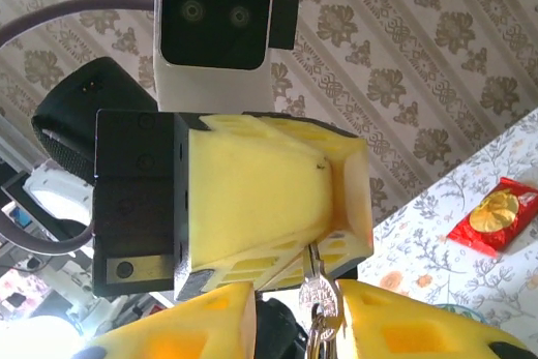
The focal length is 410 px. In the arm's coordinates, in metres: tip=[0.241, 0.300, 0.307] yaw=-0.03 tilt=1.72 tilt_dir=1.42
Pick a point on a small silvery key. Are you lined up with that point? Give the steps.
Small silvery key: at (320, 296)
Going straight down, the gripper lands at: (294, 300)
Gap right in the image ≈ 0.007 m
Gap up in the image ≈ -0.004 m
Image right, in the arm's axes = (cos(yaw), sin(yaw)) = (cos(-0.03), sin(-0.03)) = (1.000, -0.030)
Image up, in the arm's axes = (-sin(yaw), cos(yaw)) = (0.030, 1.000)
Move = gap right × image right + gap up × image up = 0.007 × (1.000, -0.030) + (-0.004) × (0.030, 1.000) = (0.007, -0.004) m
Goal = tip + move = (0.241, 0.300) + (0.007, -0.004) = (0.248, 0.296) m
Distance to move = √(0.007² + (-0.004)²) = 0.008 m
Lined up (within 0.02 m)? 0.008 < 0.02, so yes
